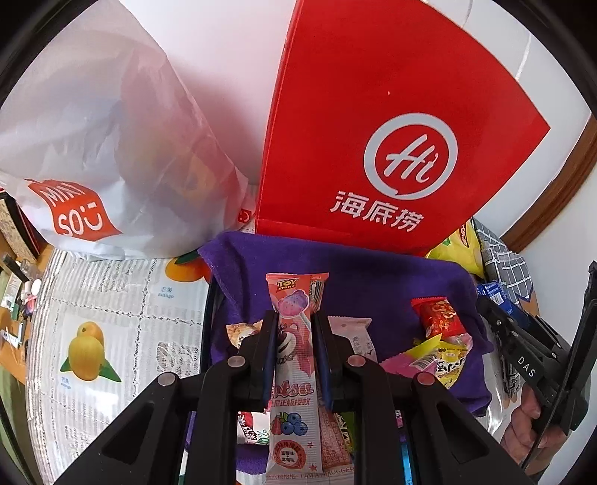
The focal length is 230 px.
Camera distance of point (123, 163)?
approximately 99 mm
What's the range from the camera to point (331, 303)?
approximately 239 mm
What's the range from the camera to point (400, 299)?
approximately 263 mm
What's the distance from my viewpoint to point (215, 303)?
approximately 191 mm
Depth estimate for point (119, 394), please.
approximately 140 mm
